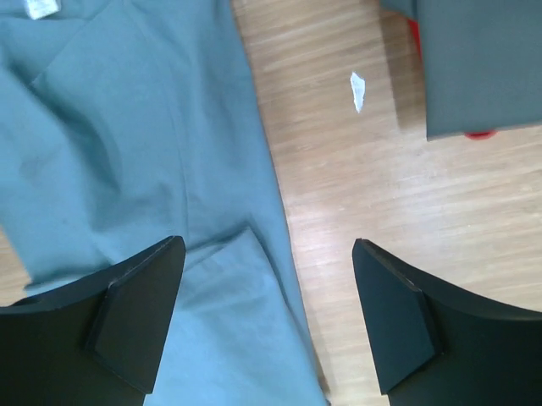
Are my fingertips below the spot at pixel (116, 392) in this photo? no
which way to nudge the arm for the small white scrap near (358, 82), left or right right
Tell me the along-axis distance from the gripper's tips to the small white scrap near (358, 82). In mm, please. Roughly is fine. 147
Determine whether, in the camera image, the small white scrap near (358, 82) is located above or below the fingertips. above
